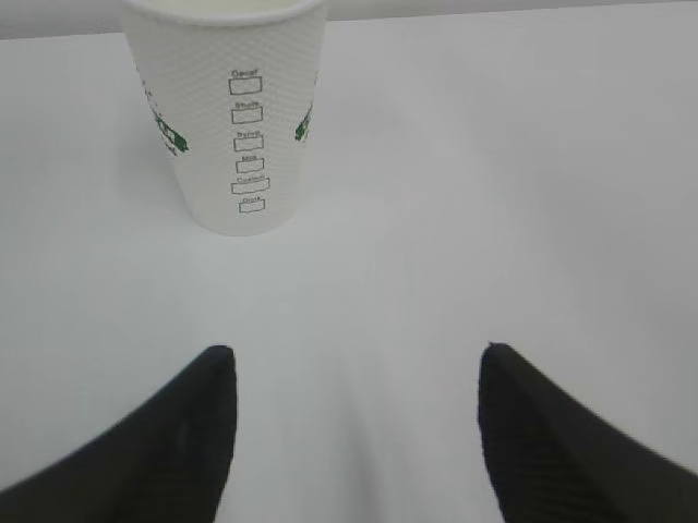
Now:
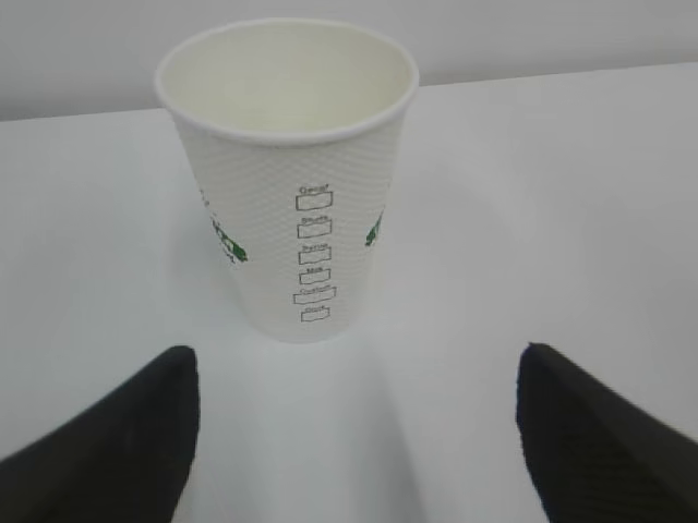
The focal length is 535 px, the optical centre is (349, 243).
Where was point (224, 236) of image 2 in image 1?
[165, 127]
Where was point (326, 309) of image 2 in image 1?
[262, 201]
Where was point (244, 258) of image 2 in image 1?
[185, 148]
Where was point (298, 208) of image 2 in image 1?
[231, 92]
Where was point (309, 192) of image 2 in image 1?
[240, 76]
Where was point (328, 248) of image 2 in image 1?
[261, 137]
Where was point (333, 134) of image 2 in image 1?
[259, 18]
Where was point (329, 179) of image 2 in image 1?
[259, 64]
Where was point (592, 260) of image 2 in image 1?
[499, 168]
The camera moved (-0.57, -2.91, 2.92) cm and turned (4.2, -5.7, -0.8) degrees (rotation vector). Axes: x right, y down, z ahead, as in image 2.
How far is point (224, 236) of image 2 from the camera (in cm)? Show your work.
In image 1: (165, 127)
Lens distortion: small
Corrected for the turn = (165, 127) rotated by (-4.2, 5.7, 0.8) degrees = (226, 168)
Parallax in y = 168 − 236 = -68 px
Pixels from centre = 168 − 243 = -75 px
Depth = (focal length × move down − pixels from centre × move ahead) ÷ parallax = (535 × (-2.91) − (-75) × 2.92) ÷ (-68) = (-1556.85 − (-219)) ÷ (-68) = -1337.85 ÷ (-68) = 19.7 cm
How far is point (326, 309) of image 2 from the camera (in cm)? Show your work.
In image 1: (262, 201)
Lens distortion: small
Corrected for the turn = (262, 201) rotated by (-4.2, 5.7, 0.8) degrees = (316, 240)
Parallax in y = 240 − 309 = -69 px
Pixels from centre = 240 − 243 = -3 px
Depth = (focal length × move down − pixels from centre × move ahead) ÷ parallax = (535 × (-2.91) − (-3) × 2.92) ÷ (-69) = (-1556.85 − (-8.76)) ÷ (-69) = -1548.09 ÷ (-69) = 22.4 cm
